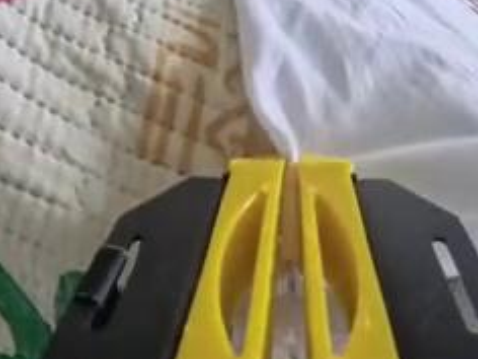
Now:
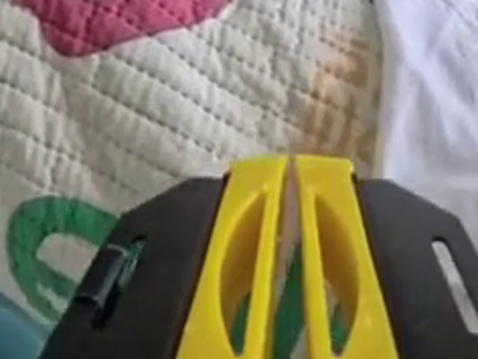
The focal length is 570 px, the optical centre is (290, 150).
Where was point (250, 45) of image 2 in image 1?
[81, 22]
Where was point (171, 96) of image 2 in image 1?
out of view
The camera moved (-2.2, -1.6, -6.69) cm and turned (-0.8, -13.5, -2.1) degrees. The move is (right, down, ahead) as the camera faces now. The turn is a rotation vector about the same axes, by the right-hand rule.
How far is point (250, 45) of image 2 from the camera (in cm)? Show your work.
Same point in image 1: (81, 22)
Lens distortion: too large to triangulate
Depth by eye ≈ 50.2 cm
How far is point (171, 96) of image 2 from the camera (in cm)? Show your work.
Same point in image 1: out of view, so can't triangulate
Depth by eye ≈ 47.6 cm
